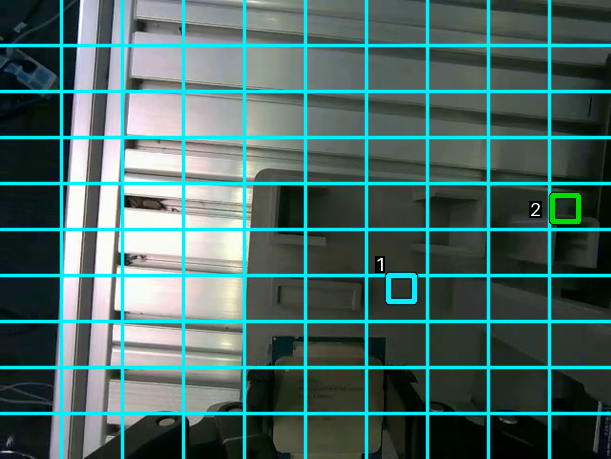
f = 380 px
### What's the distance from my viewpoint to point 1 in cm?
Estimated at 25.5 cm.

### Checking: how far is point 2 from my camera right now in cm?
Its depth is about 25.9 cm.

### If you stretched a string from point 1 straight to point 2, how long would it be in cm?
Estimated: 12.8 cm.

